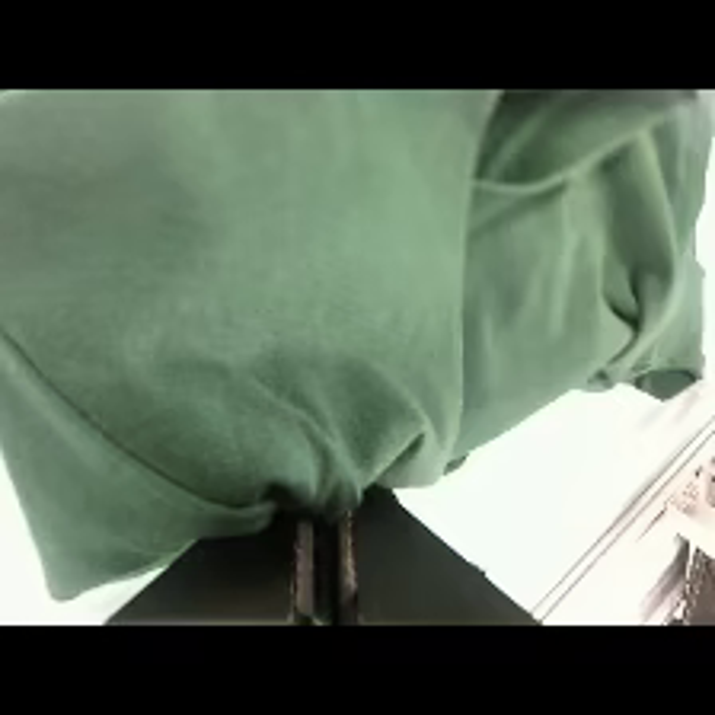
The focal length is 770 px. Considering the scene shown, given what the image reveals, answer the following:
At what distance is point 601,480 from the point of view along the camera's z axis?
47.5 cm

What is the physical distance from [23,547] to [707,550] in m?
0.458

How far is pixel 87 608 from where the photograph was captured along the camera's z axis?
0.233 metres

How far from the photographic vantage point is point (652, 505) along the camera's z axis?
20.65 inches

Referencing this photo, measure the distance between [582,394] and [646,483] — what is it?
0.147 m

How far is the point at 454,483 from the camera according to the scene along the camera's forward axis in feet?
1.179

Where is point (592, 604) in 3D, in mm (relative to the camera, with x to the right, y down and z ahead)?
(174, 158, 514)

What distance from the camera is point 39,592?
8.68 inches

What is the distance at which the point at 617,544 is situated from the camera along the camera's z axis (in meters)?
0.505

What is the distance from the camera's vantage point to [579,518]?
1.536 feet

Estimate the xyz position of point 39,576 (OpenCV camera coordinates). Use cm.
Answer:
(-8.4, 5.9, 21.9)

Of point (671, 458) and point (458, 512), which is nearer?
point (458, 512)

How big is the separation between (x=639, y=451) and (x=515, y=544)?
5.38 inches

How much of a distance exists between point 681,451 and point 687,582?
0.427 feet

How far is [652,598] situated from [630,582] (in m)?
0.061

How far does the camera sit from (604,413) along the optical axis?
1.472 ft

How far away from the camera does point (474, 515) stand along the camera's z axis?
0.380 m

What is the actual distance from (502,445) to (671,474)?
22.6 centimetres

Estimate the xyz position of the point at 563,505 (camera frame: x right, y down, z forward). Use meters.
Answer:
(0.134, 0.080, 0.447)
